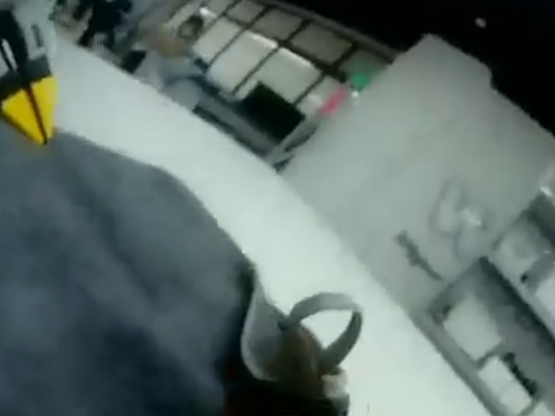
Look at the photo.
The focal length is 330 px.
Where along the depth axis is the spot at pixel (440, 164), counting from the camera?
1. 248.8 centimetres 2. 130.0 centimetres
1
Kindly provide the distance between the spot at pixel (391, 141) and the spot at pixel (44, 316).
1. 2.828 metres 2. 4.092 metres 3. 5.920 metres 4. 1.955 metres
1
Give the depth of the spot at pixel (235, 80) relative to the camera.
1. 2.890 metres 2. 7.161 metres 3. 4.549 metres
3
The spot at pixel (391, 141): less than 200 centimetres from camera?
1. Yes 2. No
2
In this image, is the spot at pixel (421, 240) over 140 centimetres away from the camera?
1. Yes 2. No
1
